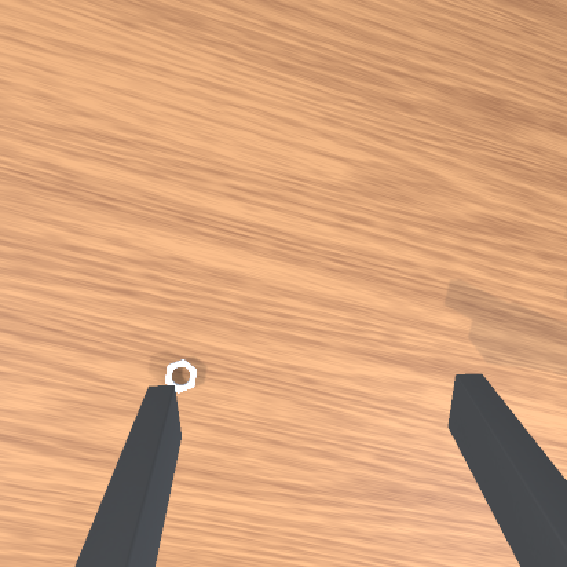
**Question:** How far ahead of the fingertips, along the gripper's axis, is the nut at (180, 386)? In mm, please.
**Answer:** Looks like 192 millimetres.

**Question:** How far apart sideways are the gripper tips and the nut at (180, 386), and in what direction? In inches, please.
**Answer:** From here, 2.5 inches left.

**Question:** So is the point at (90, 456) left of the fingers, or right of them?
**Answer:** Left for the point at (90, 456).

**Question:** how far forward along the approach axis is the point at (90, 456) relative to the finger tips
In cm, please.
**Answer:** I'd say 17.1 centimetres.

